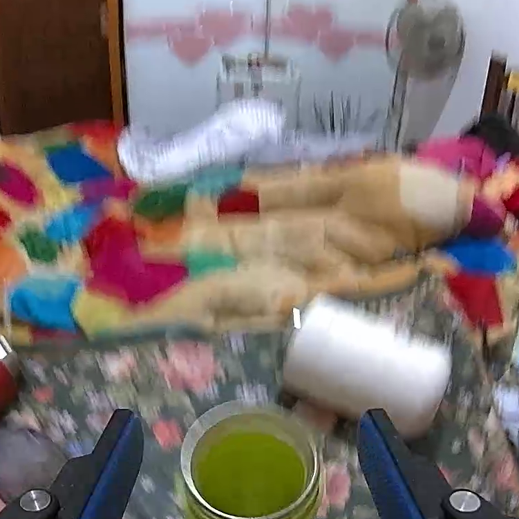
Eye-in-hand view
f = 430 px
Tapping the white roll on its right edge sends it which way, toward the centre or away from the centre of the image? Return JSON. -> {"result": "toward the centre"}
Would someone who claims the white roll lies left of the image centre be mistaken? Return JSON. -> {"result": "yes"}
